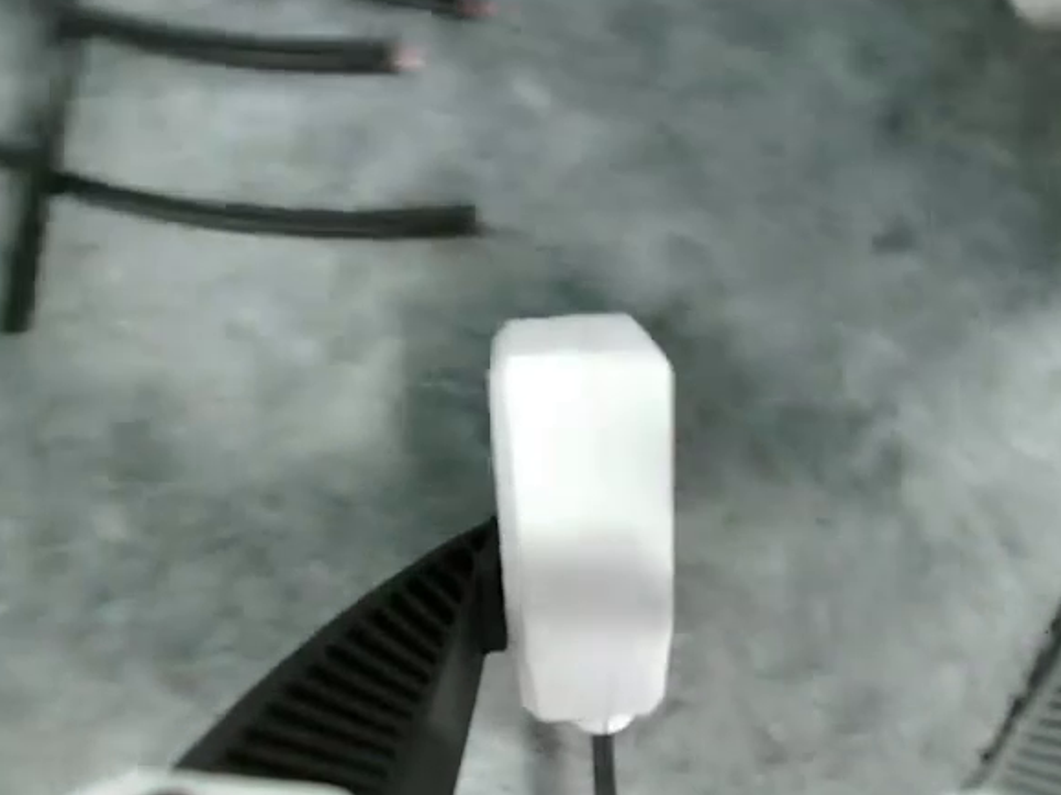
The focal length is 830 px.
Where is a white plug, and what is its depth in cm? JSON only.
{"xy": [579, 382], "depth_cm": 9.6}
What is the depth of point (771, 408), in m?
0.12
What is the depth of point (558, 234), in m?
0.11
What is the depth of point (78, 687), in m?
0.14
